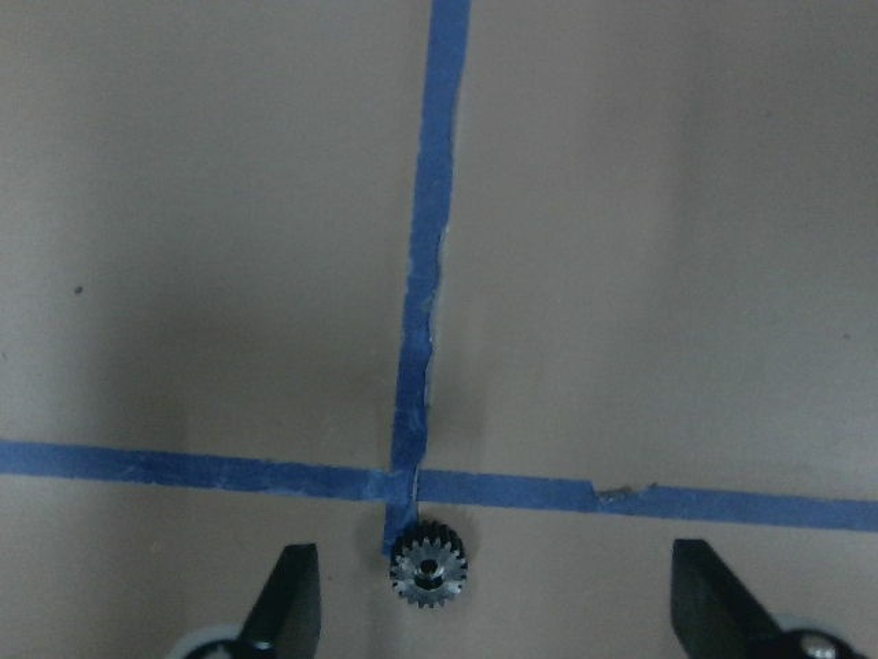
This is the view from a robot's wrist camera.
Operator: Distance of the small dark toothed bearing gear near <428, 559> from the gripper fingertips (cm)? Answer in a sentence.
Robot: The Euclidean distance from the gripper fingertips to the small dark toothed bearing gear near <428, 559> is 2.7 cm.
